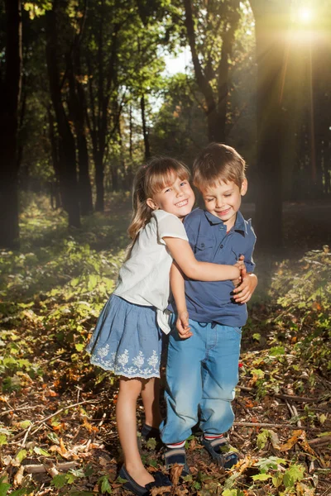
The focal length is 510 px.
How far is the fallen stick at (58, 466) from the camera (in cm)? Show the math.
Opposite edges: (23, 469), (77, 466)
True size ≈ 34.4 cm
Apparent size = √((77 − 23)² + (469 − 466)²) = 54 px
Distance from the camera = focal length × true size ÷ apparent size = 510 × 34.4 ÷ 54 = 324.9 cm
